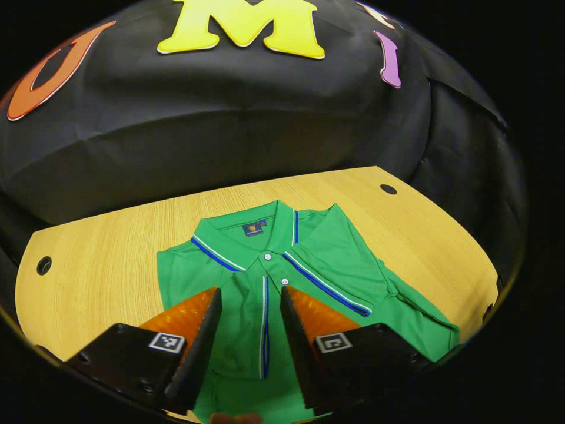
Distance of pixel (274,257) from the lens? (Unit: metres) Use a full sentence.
The z-distance from the camera to pixel (274,257) is 0.241 metres.
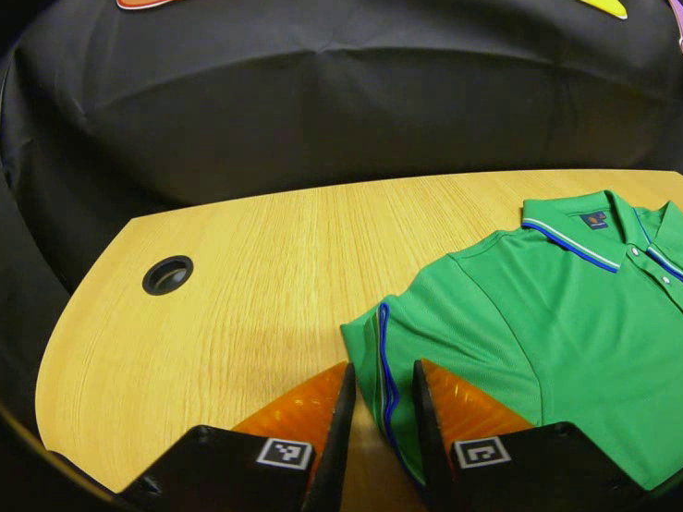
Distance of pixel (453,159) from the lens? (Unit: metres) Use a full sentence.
The z-distance from the camera to pixel (453,159) is 0.326 metres.
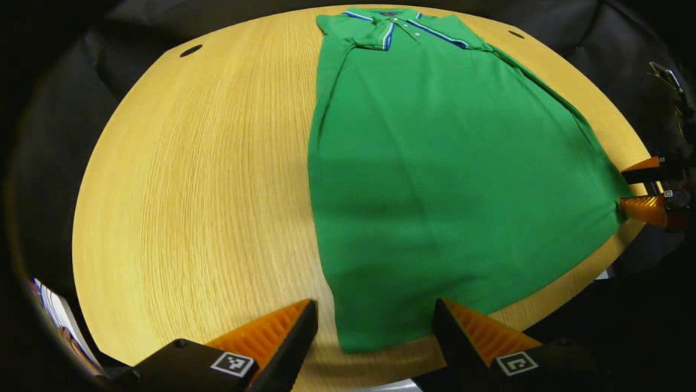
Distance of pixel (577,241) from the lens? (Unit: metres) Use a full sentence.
The z-distance from the camera to pixel (577,241) is 0.135 metres.
